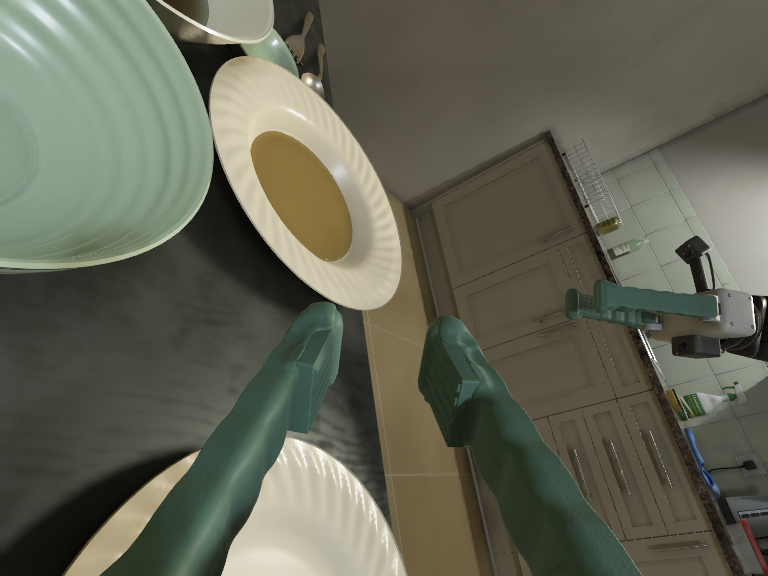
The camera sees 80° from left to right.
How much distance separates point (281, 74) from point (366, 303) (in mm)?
238

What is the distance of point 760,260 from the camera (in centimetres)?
221.8

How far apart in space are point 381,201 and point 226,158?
229mm

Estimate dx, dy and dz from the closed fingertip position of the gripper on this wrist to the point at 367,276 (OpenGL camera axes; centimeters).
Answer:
(-1.5, 3.4, -26.1)

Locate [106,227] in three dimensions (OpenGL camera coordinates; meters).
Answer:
(-0.135, 0.029, -0.222)

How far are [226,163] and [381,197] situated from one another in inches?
9.24

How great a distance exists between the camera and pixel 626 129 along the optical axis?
2.504 meters

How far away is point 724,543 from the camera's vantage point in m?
1.526

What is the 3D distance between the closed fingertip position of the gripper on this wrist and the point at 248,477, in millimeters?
82

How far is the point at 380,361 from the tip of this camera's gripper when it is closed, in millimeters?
1737

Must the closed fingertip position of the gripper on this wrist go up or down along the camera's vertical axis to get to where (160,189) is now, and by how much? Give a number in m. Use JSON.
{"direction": "up", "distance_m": 0.076}

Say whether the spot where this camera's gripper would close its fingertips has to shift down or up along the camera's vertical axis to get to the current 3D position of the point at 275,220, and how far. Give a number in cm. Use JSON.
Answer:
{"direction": "up", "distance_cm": 7.5}

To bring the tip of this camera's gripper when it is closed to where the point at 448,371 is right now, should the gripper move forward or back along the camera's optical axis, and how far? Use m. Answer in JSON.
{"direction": "back", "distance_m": 0.028}

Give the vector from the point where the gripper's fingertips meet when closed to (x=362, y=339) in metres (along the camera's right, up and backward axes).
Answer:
(-0.020, -0.026, -0.265)

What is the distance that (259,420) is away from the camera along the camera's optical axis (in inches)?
4.37

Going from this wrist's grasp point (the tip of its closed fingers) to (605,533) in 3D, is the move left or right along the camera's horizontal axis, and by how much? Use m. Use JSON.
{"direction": "right", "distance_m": 0.045}

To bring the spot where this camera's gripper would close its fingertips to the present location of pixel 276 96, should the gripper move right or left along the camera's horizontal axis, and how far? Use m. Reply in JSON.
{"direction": "left", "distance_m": 0.100}

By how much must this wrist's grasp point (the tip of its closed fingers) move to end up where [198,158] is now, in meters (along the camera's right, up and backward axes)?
(-0.099, 0.093, -0.070)

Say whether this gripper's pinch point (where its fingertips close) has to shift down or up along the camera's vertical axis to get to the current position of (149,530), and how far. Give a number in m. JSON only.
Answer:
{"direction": "down", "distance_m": 0.018}

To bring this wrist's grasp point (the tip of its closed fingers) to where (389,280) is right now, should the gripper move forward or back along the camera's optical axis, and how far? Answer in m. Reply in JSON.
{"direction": "forward", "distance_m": 0.289}
